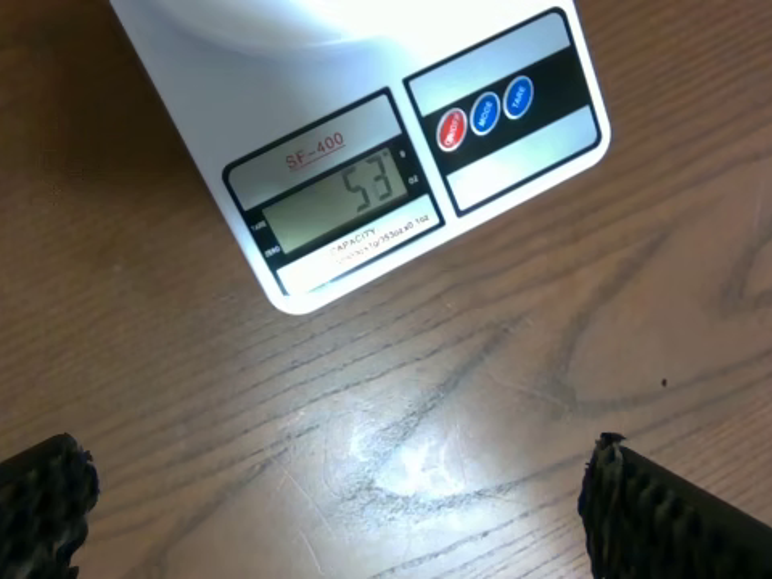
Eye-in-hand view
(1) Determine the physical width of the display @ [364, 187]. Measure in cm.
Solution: 1.8 centimeters or so.
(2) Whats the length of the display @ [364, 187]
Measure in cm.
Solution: It comes to about 5.1 centimeters.
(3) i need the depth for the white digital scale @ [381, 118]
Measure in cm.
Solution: Roughly 18.8 centimeters.
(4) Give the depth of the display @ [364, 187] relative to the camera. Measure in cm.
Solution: 19.2 centimeters, roughly.
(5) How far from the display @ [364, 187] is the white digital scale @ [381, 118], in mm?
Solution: Best guess: 25 millimeters.
